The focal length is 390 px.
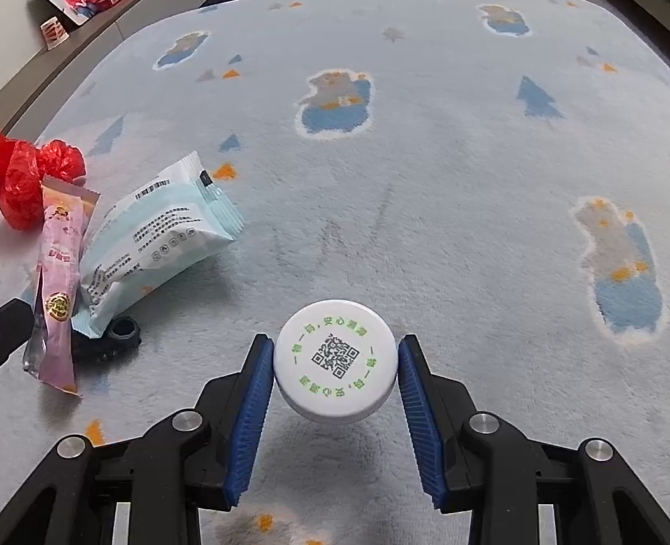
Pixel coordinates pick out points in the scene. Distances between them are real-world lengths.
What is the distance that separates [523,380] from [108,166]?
12.33 inches

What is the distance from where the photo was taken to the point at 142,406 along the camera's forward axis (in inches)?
6.42

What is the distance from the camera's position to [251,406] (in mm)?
88

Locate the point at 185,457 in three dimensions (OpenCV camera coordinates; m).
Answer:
(-0.030, 0.038, 0.069)

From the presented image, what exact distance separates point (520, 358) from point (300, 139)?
0.184 metres

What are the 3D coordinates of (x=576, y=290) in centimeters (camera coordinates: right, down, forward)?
(11.6, 1.0, 16.3)

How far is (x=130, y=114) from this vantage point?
304mm

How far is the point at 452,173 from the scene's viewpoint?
0.211 metres

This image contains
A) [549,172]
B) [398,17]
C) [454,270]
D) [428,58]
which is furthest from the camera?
[398,17]

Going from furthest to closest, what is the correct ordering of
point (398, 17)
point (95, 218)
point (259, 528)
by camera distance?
point (398, 17) → point (95, 218) → point (259, 528)

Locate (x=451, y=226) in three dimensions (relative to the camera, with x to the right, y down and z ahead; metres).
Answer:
(0.059, -0.023, 0.192)

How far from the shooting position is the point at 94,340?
170 millimetres

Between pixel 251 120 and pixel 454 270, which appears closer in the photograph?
pixel 454 270

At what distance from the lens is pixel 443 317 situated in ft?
0.551

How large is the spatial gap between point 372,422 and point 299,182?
0.457 feet

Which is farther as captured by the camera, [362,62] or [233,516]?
[362,62]

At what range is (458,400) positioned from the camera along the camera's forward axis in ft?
0.280

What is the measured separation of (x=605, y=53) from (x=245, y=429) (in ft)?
1.401

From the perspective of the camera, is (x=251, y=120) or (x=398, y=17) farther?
(x=398, y=17)

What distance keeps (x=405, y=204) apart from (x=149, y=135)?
0.215 metres

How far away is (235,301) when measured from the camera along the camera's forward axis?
0.613ft

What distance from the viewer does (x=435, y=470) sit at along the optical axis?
0.069m

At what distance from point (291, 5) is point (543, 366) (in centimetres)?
45.3
